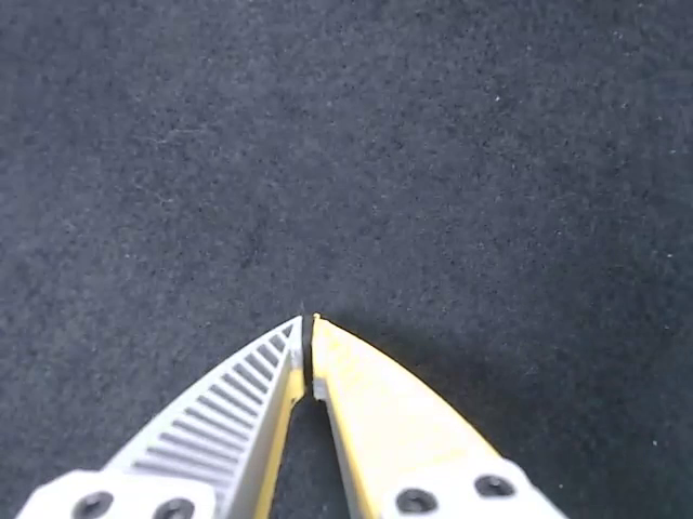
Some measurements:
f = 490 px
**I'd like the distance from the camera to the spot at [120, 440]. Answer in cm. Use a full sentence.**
From the viewpoint of this photo, the spot at [120, 440] is 12.5 cm away.

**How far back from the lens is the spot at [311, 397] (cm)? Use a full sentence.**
In camera coordinates, the spot at [311, 397] has a depth of 12.6 cm.

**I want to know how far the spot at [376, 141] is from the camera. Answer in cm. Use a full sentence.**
Along the camera's viewing axis, the spot at [376, 141] is 13.5 cm out.

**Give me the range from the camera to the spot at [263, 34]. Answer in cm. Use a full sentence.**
From where the picture was taken, the spot at [263, 34] is about 13.5 cm away.

